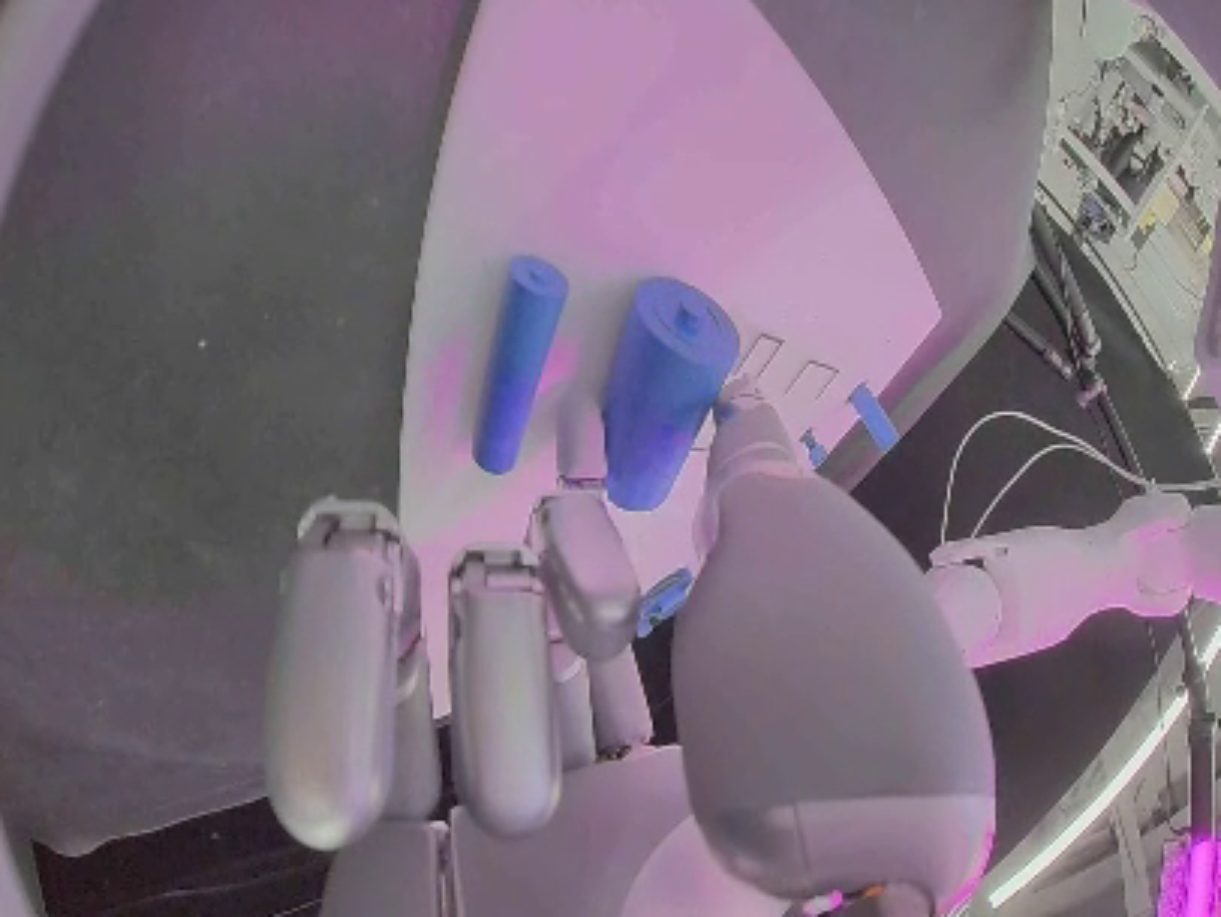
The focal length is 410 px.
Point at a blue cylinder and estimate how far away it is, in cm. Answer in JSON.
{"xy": [536, 293], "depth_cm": 8.0}
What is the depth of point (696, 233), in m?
0.108
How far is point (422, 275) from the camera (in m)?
0.075
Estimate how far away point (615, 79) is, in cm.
6.6
